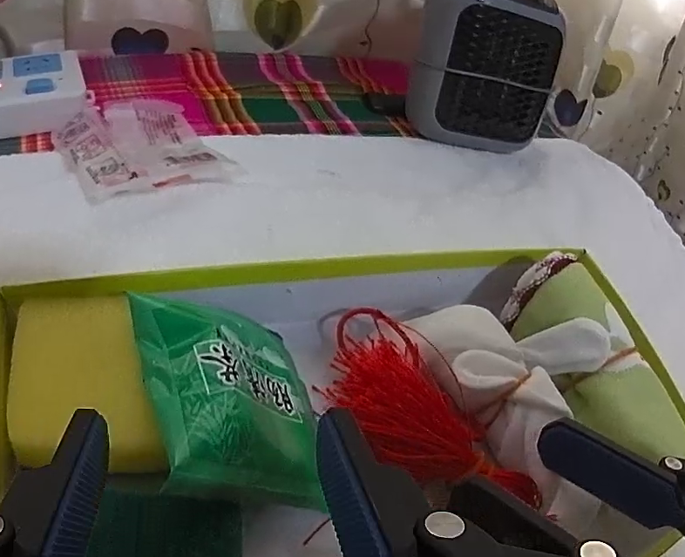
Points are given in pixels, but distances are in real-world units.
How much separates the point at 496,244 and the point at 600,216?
0.134 m

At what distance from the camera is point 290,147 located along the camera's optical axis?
322mm

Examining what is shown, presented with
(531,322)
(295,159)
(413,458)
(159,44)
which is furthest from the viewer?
(159,44)

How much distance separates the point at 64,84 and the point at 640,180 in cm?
91.7

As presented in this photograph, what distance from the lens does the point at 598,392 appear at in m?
0.199

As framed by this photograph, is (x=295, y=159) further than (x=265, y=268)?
Yes

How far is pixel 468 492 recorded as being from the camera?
133mm

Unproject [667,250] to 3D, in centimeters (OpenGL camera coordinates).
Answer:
(27.2, 2.2, -38.4)

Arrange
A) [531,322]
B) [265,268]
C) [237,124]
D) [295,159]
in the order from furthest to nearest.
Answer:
[237,124] → [295,159] → [531,322] → [265,268]

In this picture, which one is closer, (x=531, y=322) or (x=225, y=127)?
(x=531, y=322)

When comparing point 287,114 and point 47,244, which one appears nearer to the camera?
point 47,244

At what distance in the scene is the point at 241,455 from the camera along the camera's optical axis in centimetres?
13.3

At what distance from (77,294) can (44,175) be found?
0.386 ft

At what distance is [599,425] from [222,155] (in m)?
0.229

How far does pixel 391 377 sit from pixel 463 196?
18.5 centimetres

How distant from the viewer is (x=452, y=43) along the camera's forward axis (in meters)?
0.337

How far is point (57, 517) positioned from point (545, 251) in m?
0.242

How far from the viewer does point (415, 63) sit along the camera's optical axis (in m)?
0.364

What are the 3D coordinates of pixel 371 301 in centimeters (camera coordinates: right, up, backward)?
(1.2, -0.9, -22.3)

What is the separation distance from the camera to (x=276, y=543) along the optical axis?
0.153 metres

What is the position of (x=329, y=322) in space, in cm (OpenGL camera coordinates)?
(-0.5, -1.8, -21.6)

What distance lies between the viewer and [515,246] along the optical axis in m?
0.316

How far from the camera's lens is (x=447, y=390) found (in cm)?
19.1
